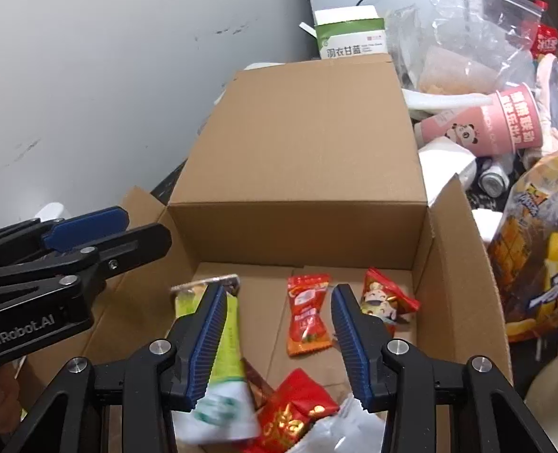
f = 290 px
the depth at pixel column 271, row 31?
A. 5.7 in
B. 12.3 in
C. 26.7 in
C
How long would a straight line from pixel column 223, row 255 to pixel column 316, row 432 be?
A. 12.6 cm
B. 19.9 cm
B
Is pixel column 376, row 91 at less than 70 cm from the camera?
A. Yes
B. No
A
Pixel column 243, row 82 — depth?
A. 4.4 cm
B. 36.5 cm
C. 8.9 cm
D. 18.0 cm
B
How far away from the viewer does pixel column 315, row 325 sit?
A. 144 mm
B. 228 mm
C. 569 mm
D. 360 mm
B
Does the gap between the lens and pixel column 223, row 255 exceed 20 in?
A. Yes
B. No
B
